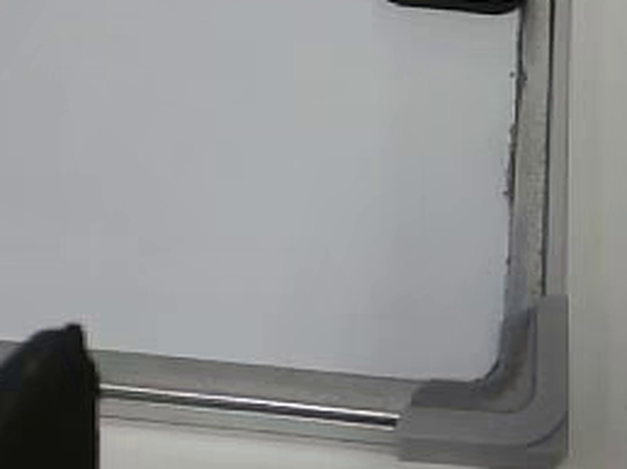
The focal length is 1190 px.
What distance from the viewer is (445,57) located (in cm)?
40.9

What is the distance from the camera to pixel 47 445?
0.337 ft

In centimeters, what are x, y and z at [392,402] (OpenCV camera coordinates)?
(2.2, 4.7, 33.6)

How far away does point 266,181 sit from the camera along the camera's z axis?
0.39 meters

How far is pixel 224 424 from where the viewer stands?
0.34 m

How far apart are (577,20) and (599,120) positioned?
45 mm

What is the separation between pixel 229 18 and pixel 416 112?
0.08 meters

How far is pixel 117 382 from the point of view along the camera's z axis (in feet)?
1.13

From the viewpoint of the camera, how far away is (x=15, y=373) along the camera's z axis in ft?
0.35

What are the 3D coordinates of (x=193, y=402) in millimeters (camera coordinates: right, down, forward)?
(-33, 47, 341)

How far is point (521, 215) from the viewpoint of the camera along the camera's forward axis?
370mm

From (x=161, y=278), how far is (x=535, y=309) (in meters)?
0.11

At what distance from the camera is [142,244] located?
378 mm

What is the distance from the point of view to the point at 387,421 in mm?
333

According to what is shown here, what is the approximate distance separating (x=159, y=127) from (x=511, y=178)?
0.391ft

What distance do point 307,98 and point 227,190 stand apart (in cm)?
4.5

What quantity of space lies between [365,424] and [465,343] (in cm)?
4.0

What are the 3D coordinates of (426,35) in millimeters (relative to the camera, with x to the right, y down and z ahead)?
(40, -70, 415)
